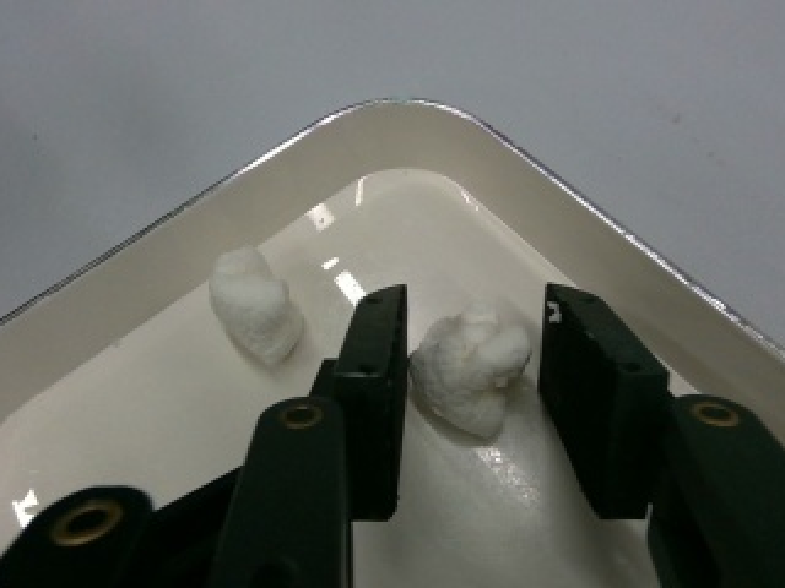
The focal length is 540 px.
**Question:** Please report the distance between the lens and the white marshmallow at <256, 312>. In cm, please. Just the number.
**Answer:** 10.4

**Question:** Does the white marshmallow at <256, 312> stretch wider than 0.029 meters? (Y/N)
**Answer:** N.

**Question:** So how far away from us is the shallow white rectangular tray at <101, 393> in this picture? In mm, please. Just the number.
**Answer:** 120

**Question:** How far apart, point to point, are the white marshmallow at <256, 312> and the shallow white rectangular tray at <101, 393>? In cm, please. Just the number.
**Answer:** 4.8

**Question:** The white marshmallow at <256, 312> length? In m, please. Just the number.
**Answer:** 0.024

